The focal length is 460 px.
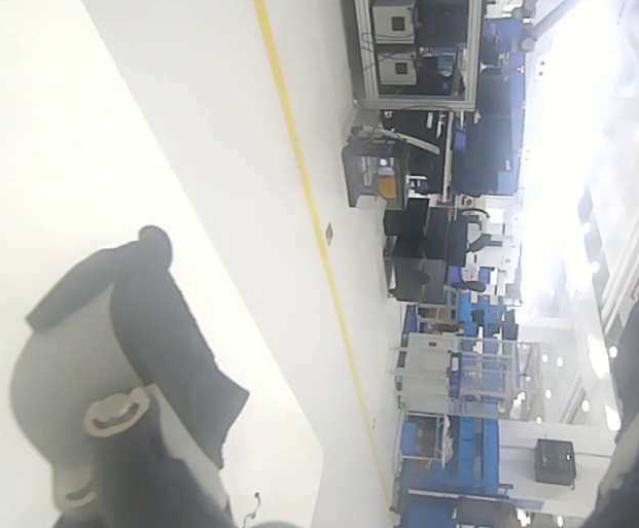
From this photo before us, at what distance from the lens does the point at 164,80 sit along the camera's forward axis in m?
1.491

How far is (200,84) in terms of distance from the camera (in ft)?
5.469

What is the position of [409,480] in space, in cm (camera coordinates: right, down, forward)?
(141.7, 321.3, 668.9)

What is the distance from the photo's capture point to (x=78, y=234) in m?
0.347

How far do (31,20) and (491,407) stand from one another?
7.133 metres

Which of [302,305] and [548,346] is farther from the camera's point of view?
[548,346]

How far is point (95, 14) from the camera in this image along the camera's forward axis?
1.253 m

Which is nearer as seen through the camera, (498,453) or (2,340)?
(2,340)

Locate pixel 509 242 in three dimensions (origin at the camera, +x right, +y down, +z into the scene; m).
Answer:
(2.113, -0.237, 4.643)

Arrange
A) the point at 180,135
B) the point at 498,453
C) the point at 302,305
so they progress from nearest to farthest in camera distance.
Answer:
the point at 180,135 → the point at 302,305 → the point at 498,453

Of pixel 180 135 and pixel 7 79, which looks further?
pixel 180 135

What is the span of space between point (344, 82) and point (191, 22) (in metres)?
1.752

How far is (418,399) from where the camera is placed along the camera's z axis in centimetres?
635.9

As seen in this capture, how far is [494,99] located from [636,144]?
7.023 meters

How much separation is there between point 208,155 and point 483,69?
8.688 feet

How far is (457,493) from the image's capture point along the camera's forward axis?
255.54 inches

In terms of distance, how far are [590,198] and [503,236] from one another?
5.565 metres

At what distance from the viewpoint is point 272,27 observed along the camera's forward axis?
2135 millimetres

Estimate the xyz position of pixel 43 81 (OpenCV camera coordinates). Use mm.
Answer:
(-156, -109, 318)

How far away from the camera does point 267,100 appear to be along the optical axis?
2.130 meters

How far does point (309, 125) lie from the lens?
8.492ft

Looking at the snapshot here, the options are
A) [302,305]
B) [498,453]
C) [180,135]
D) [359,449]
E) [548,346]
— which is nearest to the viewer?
[180,135]

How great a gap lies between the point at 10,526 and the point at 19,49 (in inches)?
10.76
